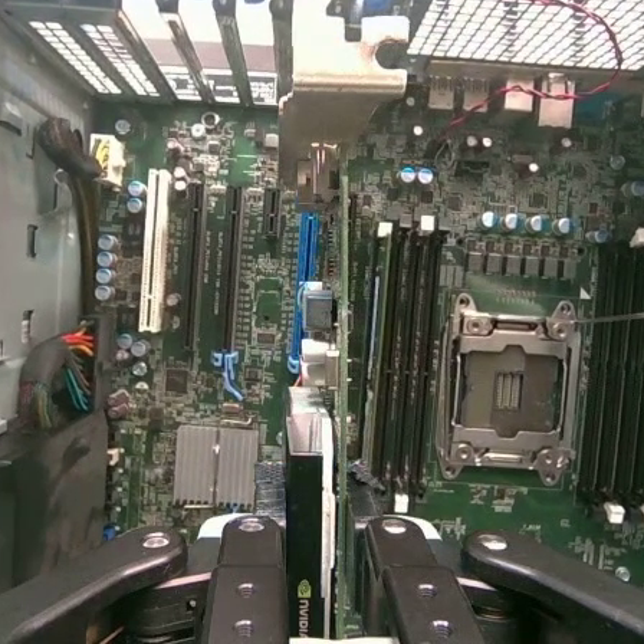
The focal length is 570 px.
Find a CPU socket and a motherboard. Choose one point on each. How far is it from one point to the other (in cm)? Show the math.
CPU socket: at (506, 413), depth ≈ 30.9 cm
Motherboard: at (506, 240), depth ≈ 30.7 cm
Difference in the image plane ≈ 9.4 cm
Depth difference = 30.9 − 30.7 = 0.2 cm
Total distance = √(difference in the image plane² + depth difference²) = √(9.4² + 0.2²) = 9.4 cm
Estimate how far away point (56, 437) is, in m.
0.234
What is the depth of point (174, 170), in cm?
30.8
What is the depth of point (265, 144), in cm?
30.8
